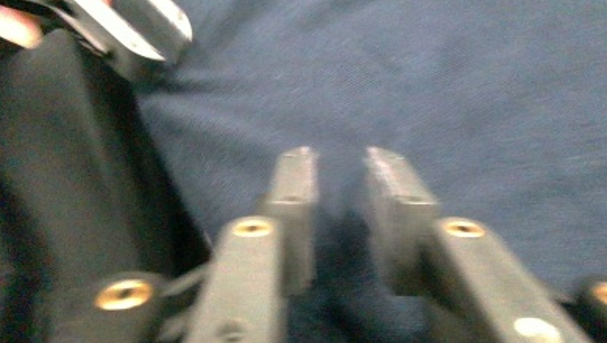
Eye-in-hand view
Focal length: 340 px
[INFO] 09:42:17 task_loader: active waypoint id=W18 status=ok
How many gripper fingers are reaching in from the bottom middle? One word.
Two
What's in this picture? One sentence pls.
A blurry close-up of grey gripper fingers with brass-coloured fittings over dark blue fabric, with a black object on the left.
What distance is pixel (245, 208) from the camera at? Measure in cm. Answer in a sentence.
The depth at pixel (245, 208) is 14.7 cm.
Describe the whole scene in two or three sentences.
A wrist camera looks past two grey gripper fingers at a dark blue, fabric-like surface that fills most of the view. A large black object stands along the left side, with a dark grey and silvery part above it at the top left. The image is blurry, so fine detail is hard to make out.
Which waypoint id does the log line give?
The active waypoint id is W18.
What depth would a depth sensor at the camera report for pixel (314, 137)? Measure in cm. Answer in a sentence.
Pixel (314, 137) lies at roughly 17.0 cm from the camera.
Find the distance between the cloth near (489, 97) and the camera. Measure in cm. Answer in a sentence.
Seen from the camera, the cloth near (489, 97) lies at a depth of 18.1 cm.
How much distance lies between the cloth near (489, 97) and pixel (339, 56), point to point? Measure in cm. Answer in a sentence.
As the crow flies, the cloth near (489, 97) to pixel (339, 56) is 8.7 cm.
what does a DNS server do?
It translates domain names into IP addresses so computers can find each other on a network.
